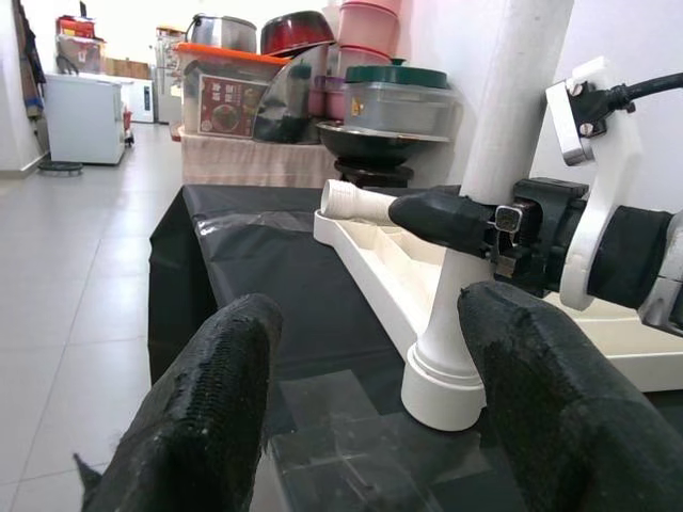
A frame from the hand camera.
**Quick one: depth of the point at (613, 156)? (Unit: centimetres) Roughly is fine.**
About 20 centimetres from the camera.

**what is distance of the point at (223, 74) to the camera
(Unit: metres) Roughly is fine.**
1.36 metres, roughly.

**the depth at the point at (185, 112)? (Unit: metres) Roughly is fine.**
Depth: 1.41 metres.

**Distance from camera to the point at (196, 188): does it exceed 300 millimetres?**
Yes.

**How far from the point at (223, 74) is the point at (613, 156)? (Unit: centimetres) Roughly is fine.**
Looks like 137 centimetres.

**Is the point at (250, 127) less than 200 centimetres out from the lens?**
Yes.

